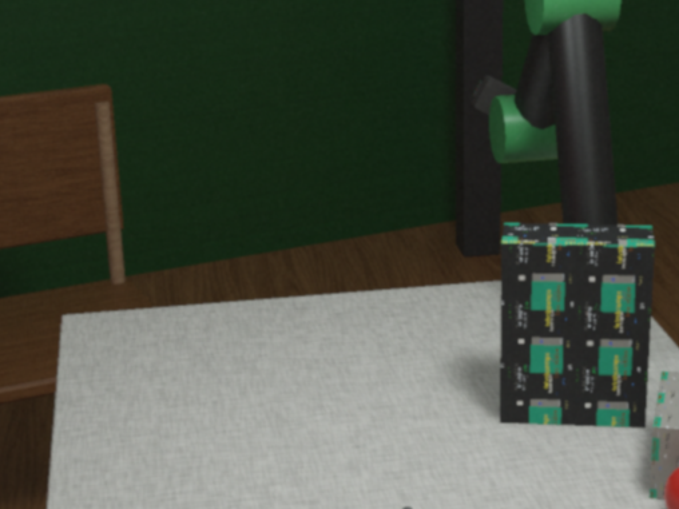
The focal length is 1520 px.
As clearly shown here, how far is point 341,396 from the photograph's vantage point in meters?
1.717

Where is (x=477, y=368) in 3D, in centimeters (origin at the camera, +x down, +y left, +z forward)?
(13.3, -16.2, 177.7)

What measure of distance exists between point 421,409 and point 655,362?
300 mm

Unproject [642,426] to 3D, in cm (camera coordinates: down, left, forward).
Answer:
(18.4, -32.4, 161.6)

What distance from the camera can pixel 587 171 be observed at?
1.723 m

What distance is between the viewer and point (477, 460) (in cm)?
156.1

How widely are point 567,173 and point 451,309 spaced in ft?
0.968

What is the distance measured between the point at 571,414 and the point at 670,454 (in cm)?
18.6

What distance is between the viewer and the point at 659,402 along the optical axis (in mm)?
1494

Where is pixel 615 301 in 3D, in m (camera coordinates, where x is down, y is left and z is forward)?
(0.048, -0.286, 1.572)

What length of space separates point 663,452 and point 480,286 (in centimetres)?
60.2

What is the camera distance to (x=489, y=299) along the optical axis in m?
1.977

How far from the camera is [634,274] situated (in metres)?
1.559

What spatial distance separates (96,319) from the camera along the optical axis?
195.3 cm

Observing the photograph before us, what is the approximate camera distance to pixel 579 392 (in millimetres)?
1613

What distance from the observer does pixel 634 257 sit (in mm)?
1552
